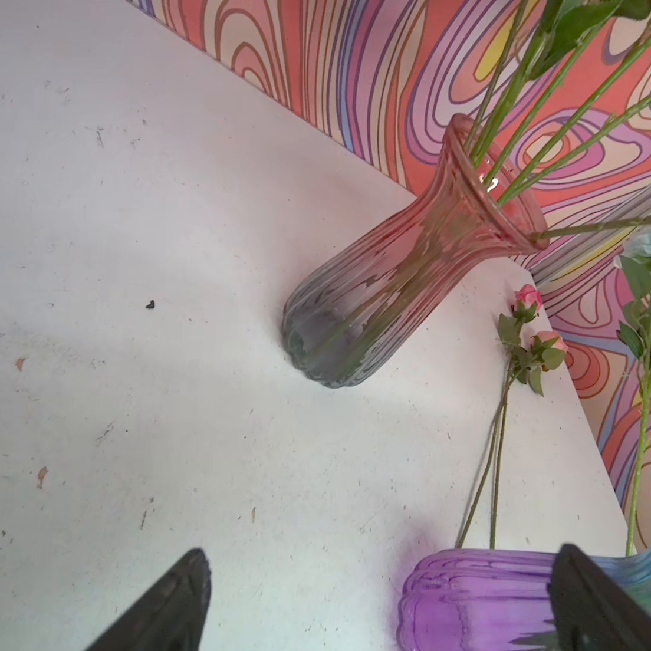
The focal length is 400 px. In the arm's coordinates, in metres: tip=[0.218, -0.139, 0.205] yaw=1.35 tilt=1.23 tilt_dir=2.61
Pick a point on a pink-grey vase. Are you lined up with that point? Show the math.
Pink-grey vase: pixel (395, 288)
Spot straight below the gripper: (136, 629)
Error right in the picture: about 0.080 m
Error up in the picture: about 0.191 m
Picture right, in the arm's axes = (cos(yaw), sin(yaw)) = (cos(1.35), sin(1.35)) = (0.219, 0.976)
Picture up, in the arm's axes = (-sin(yaw), cos(yaw)) = (-0.976, 0.219)
Move = error right * picture right + error up * picture up = 0.080 * (0.219, 0.976) + 0.191 * (-0.976, 0.219) = (-0.169, 0.120) m
Goal = tip + move = (0.218, -0.139) + (-0.169, 0.120) = (0.049, -0.019) m
Distance to move = sqrt((-0.169)^2 + 0.120^2) = 0.207 m
Lined up (within 0.02 m)? 0.207 >= 0.02, so no
